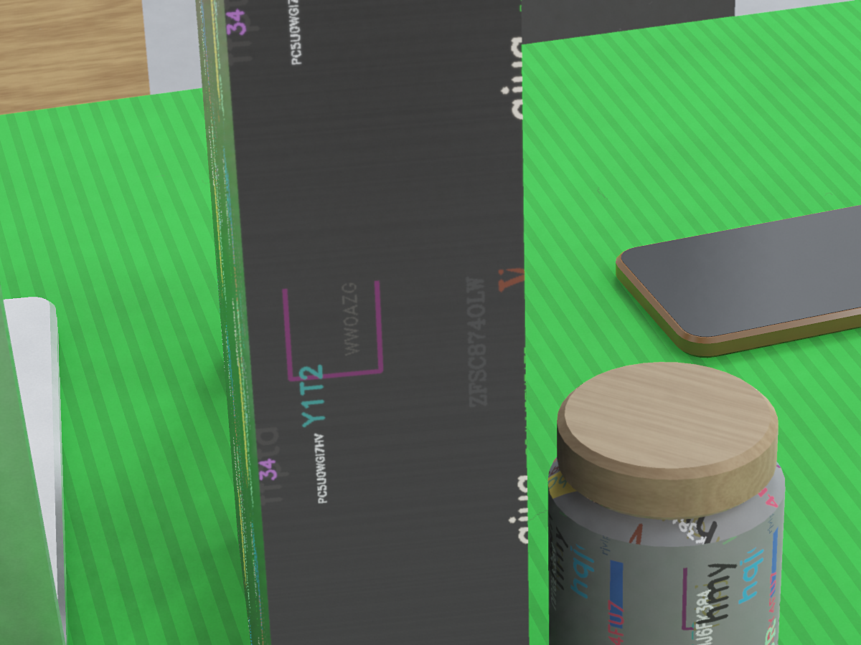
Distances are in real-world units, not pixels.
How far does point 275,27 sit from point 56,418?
0.393 metres

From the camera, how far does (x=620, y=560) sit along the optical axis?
634 millimetres

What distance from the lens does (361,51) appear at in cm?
47.7

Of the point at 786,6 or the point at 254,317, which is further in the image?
the point at 786,6

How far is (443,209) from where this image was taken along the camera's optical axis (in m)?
0.495

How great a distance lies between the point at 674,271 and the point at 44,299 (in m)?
0.227

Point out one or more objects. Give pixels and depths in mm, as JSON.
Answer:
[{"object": "jar", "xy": [665, 511], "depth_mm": 626}]

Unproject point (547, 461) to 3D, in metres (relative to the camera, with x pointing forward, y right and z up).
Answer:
(0.833, 0.038, -0.045)

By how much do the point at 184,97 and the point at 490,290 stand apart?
60.8cm

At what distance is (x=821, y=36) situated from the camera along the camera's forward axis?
3.714ft

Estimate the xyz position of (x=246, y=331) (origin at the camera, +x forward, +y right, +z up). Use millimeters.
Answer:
(514, -37, -2)

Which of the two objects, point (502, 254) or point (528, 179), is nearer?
point (502, 254)

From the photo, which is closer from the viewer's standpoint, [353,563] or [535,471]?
[353,563]

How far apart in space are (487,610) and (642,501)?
94 millimetres

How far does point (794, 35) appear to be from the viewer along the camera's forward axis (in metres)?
1.134

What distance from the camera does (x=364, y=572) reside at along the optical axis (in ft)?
1.752

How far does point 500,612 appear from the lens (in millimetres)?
543

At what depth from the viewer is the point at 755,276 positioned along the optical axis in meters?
0.922
